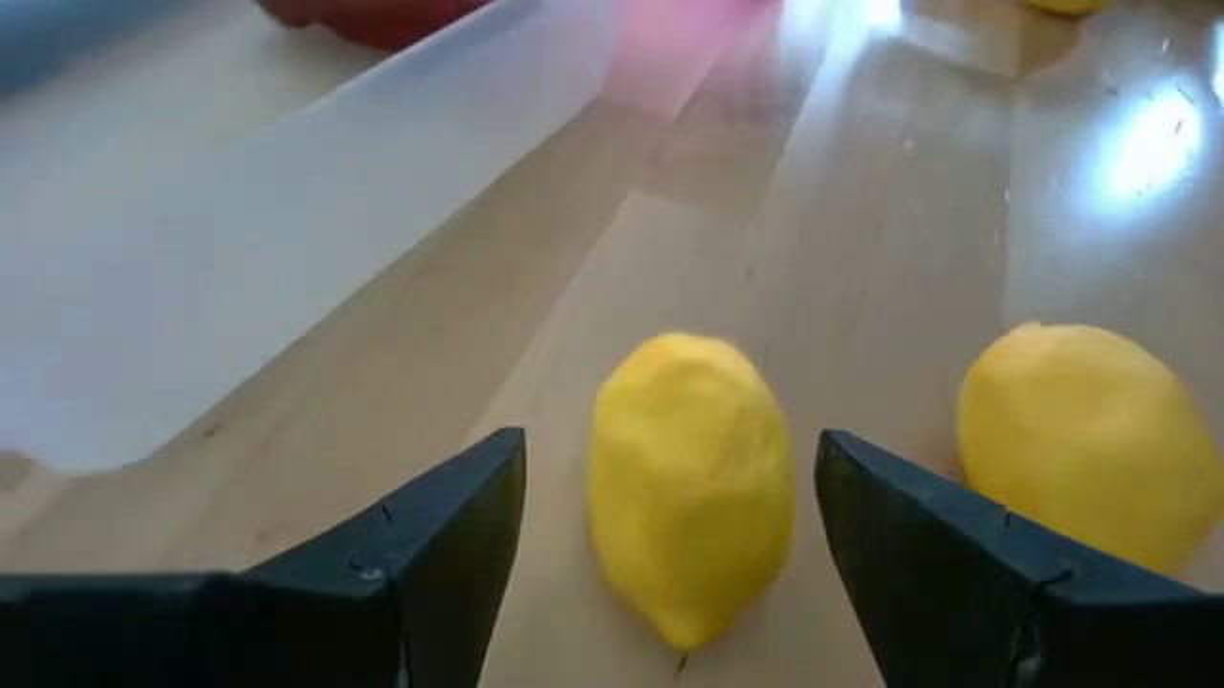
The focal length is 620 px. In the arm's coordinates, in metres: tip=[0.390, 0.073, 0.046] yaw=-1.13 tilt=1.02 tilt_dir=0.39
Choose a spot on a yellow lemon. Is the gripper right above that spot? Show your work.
Yellow lemon: at (689, 476)
Going straight down, the gripper lands at: (663, 498)
Gap right in the image ≈ 0.005 m
Gap up in the image ≈ 0.004 m
Image right, in the arm's axes = (cos(yaw), sin(yaw)) = (cos(-1.13), sin(-1.13)) = (0.427, -0.904)
Image up, in the arm's axes = (-sin(yaw), cos(yaw)) = (0.904, 0.427)
Move = gap right × image right + gap up × image up = 0.005 × (0.427, -0.904) + 0.004 × (0.904, 0.427) = (0.006, -0.003) m
New position = tip + move = (0.390, 0.073) + (0.006, -0.003) = (0.396, 0.070) m
Distance to move = √(0.006² + (-0.003)²) = 0.007 m
Lined up (within 0.02 m)? 0.007 < 0.02, so yes
